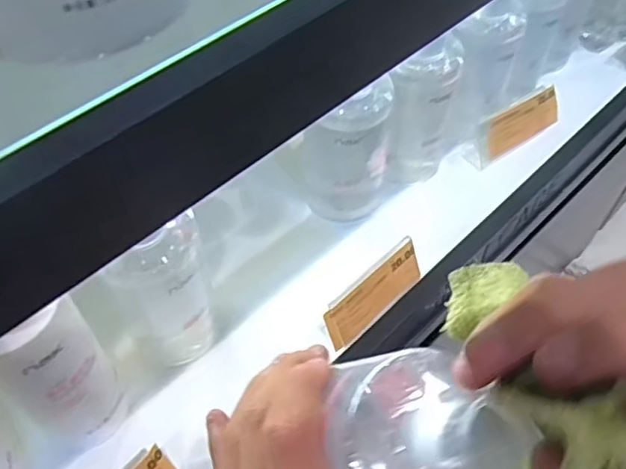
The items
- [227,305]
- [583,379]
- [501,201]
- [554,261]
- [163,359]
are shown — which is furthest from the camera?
[554,261]

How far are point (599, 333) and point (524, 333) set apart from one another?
0.066 feet

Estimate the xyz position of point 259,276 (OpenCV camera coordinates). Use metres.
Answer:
(-0.040, 0.032, 0.453)

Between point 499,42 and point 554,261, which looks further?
point 554,261

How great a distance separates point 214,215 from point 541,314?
35.7 centimetres

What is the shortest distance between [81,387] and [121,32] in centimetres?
21.4

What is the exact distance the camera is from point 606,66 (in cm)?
59.1

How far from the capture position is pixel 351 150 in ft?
1.35

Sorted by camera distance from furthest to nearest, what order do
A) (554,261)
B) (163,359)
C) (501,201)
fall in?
(554,261), (501,201), (163,359)

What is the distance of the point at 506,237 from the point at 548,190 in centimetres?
6.5

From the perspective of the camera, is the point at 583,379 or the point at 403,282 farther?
the point at 403,282

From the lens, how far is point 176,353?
394 millimetres

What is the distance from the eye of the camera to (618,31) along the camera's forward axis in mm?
599

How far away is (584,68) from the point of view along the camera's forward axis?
0.59 metres

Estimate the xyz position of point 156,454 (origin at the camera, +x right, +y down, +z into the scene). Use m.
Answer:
(-0.089, 0.125, 0.341)

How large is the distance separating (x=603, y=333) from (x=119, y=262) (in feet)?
0.85

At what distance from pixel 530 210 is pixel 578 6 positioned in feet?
0.63

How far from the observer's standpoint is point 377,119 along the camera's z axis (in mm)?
410

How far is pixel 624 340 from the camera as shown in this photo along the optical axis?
133 mm

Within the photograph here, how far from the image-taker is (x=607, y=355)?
0.13 meters

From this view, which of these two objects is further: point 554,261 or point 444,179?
point 554,261

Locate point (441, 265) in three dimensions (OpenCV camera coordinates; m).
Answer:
(0.098, 0.024, 0.459)

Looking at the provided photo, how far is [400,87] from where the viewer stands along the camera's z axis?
0.43m
